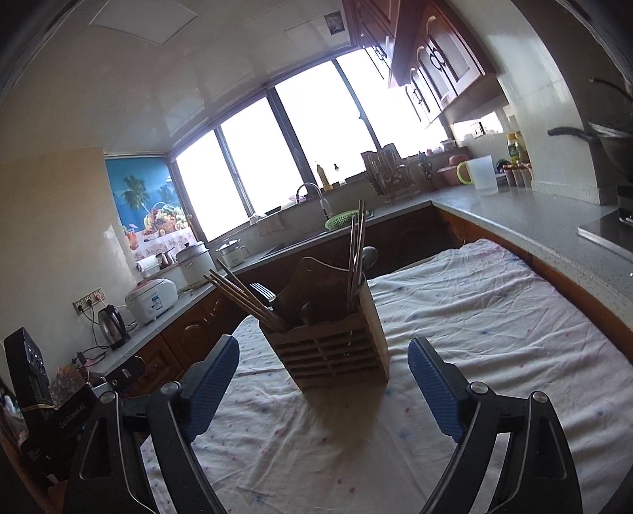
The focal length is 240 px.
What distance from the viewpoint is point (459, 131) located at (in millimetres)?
1423

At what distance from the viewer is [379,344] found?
29.7 cm

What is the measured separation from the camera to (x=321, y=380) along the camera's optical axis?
326mm

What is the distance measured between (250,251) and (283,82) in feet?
5.239

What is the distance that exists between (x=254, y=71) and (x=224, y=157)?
0.886 meters

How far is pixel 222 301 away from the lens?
148.9 cm

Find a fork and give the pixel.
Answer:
(263, 291)

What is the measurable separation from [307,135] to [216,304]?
4.994 ft

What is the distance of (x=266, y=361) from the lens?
0.464m

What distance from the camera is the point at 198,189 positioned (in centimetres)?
219.3

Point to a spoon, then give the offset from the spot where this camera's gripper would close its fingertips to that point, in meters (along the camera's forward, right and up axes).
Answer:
[369,255], offset (0.175, 0.059, 0.056)

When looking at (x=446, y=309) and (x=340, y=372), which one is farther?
(x=446, y=309)

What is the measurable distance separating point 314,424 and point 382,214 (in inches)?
47.15

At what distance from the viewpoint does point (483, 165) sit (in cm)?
75.8

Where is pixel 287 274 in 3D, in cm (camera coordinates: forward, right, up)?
(149.7, -20.9, -1.8)

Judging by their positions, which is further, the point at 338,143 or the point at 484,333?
the point at 338,143

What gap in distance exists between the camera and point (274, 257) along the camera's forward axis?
1.475 m

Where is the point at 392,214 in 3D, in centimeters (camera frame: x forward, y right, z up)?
(125.1, 38.4, 30.3)

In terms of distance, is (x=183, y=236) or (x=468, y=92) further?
(x=183, y=236)
